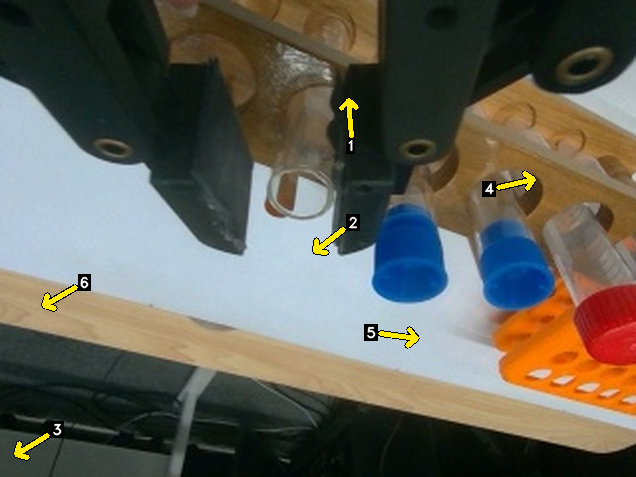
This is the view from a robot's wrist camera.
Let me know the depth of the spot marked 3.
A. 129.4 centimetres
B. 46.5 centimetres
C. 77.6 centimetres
A
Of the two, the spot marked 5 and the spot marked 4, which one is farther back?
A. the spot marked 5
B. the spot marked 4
A
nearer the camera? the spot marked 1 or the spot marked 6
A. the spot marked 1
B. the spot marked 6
A
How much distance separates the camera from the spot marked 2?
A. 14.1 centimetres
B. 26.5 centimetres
B
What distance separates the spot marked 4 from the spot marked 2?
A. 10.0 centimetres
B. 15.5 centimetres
B
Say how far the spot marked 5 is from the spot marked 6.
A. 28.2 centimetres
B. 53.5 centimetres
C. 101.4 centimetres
A
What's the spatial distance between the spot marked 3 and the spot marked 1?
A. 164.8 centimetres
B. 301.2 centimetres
A
